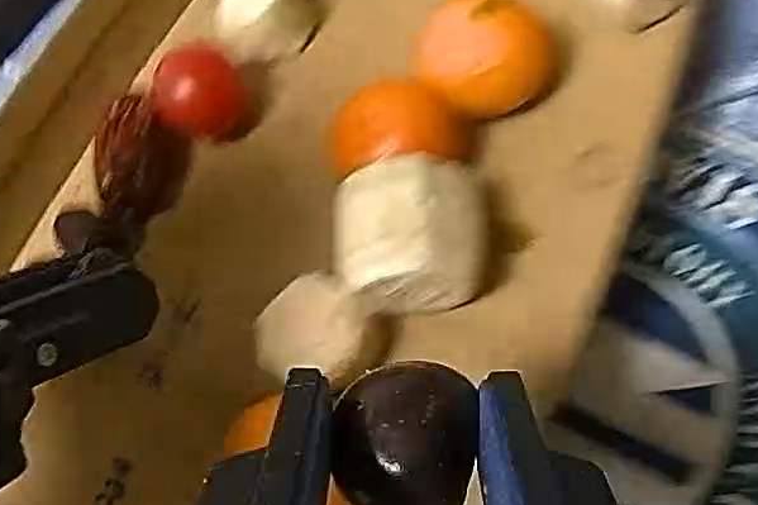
### Suppose the larger dark round fruit at (403, 433) got nudged directly toward the red tomato at (199, 90). Would it move to the left or right in the image?
A: right
B: left
B

### If you subtract the horizontal image position of the larger dark round fruit at (403, 433) from that of the red tomato at (199, 90), measured from the left edge, is the result positive?
A: no
B: yes
A

### Suppose one were moved onto the camera's line of sight to the other, both keeping their distances. Which of the red tomato at (199, 90) or the larger dark round fruit at (403, 433) would be blocked?
A: the red tomato
B: the larger dark round fruit
A

### If you swept your eyes down from the top edge of the picture, which of the larger dark round fruit at (403, 433) or the red tomato at (199, 90) would you come to first?
A: the red tomato
B: the larger dark round fruit
A

